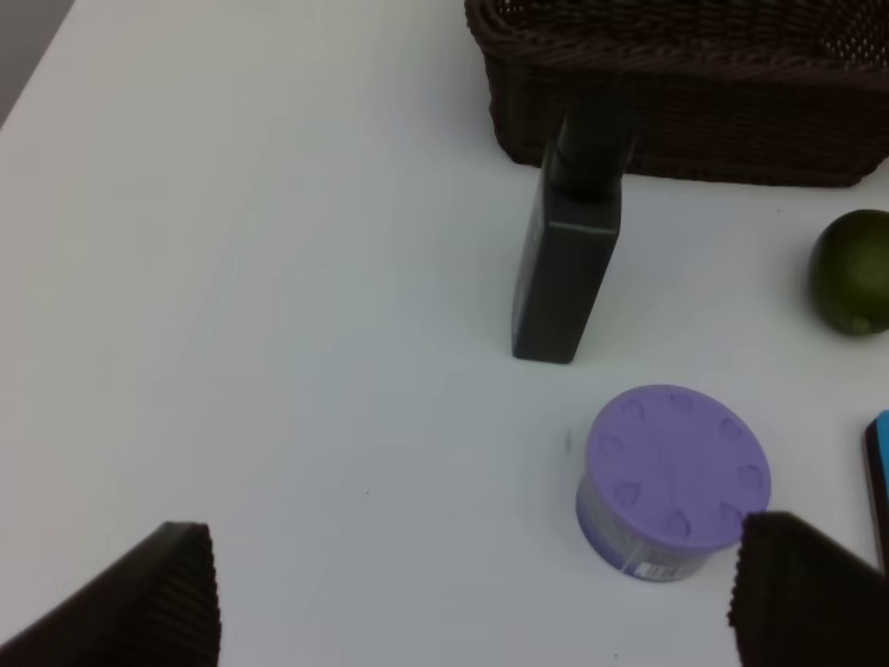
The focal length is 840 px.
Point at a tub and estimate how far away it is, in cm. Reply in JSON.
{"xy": [677, 480], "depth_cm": 34.7}
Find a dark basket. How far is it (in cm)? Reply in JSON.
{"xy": [667, 113], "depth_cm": 47.4}
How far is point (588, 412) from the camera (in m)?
0.428
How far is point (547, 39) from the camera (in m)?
0.437
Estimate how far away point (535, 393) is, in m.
0.431
